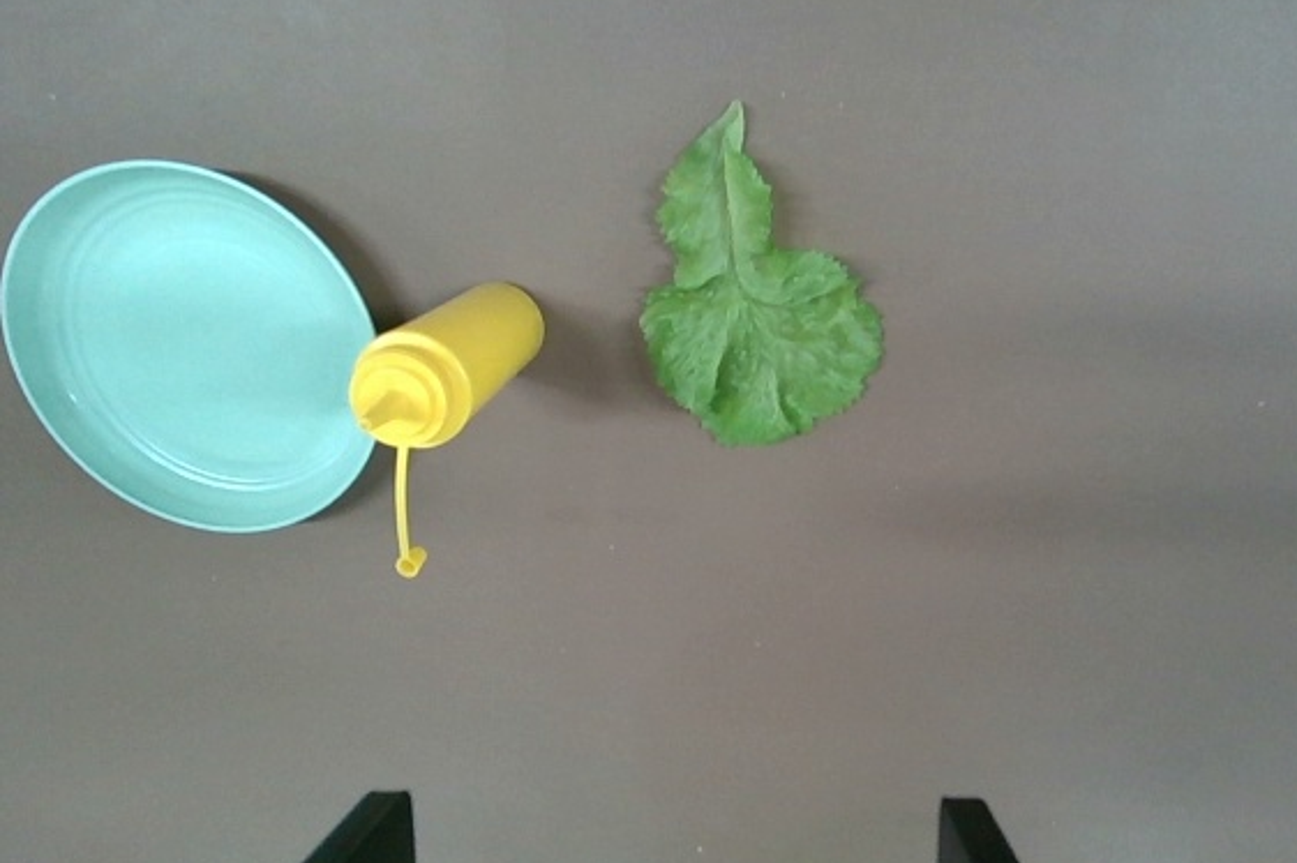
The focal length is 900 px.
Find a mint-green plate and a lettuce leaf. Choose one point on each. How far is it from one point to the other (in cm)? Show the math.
Mint-green plate: at (188, 333), depth ≈ 47.9 cm
Lettuce leaf: at (762, 333), depth ≈ 46.4 cm
Offset in the image plane ≈ 31.0 cm
Depth offset = 47.9 − 46.4 = 1.5 cm
Distance = √(offset in the image plane² + depth offset²) = √(31.0² + 1.5²) = 31.0 cm
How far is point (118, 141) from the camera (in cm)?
44.8
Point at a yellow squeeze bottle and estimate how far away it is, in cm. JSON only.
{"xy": [423, 379], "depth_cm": 33.6}
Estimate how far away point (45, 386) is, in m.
0.48
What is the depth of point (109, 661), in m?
0.57
